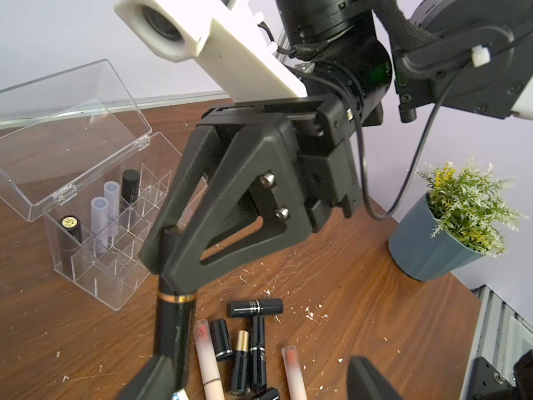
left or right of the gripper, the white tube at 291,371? Right
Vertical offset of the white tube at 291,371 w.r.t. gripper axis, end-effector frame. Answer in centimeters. Down: 23.8 cm
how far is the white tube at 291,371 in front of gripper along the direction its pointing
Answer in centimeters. Approximately 15.8 cm
